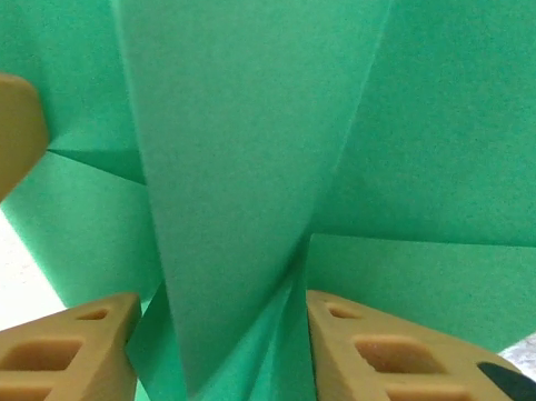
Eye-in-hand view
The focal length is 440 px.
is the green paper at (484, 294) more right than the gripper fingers yes
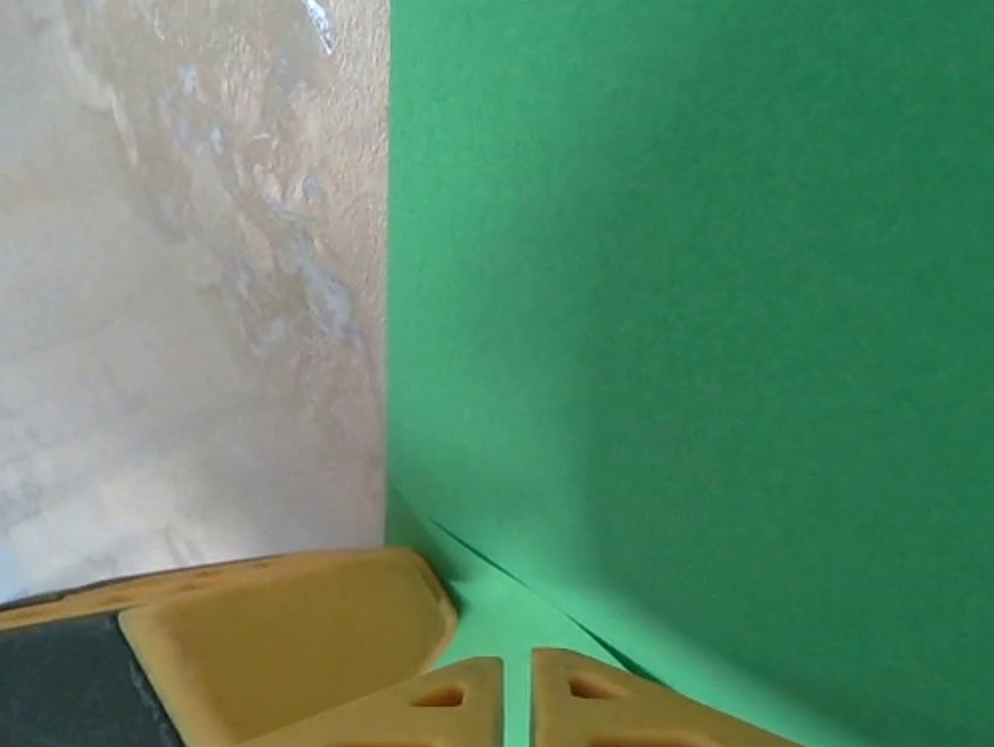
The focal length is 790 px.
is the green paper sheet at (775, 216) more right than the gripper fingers yes
